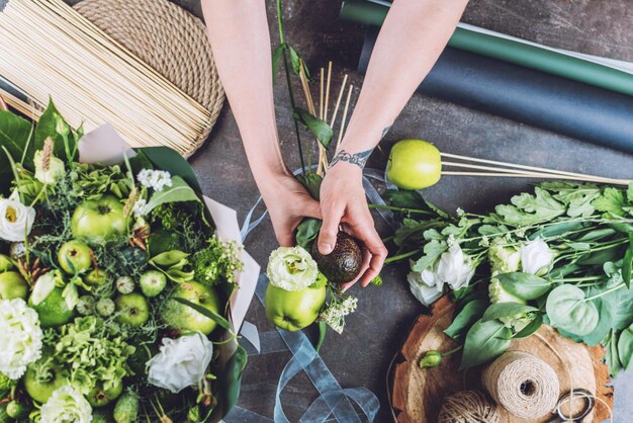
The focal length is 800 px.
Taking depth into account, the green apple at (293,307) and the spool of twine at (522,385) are 31.6cm apart.
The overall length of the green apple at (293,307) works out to 7.1cm.
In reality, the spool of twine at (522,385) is 7.6cm wide.
